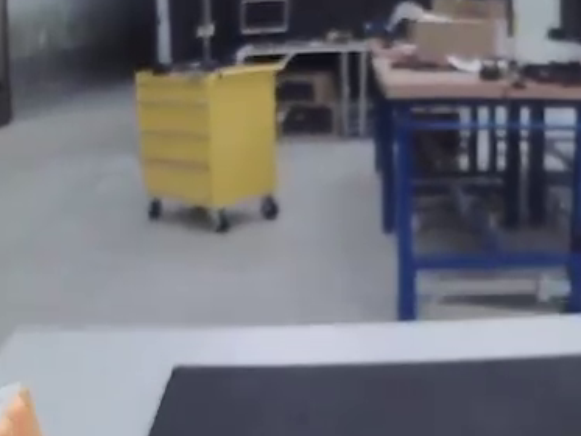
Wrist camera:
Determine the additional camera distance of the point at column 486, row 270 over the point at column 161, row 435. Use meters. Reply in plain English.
Relative to the point at column 161, row 435, the point at column 486, row 270 is further back by 2.92m.
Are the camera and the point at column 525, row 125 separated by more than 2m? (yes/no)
Yes
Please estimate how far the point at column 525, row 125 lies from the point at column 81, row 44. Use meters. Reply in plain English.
The estimated distance from the point at column 81, row 44 to the point at column 525, row 125 is 6.99m.
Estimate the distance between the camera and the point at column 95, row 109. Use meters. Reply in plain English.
The camera is separated from the point at column 95, row 109 by 9.02m.
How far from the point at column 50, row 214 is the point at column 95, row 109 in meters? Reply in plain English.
The segment joining the point at column 95, row 109 and the point at column 50, row 214 has a length of 4.05m.
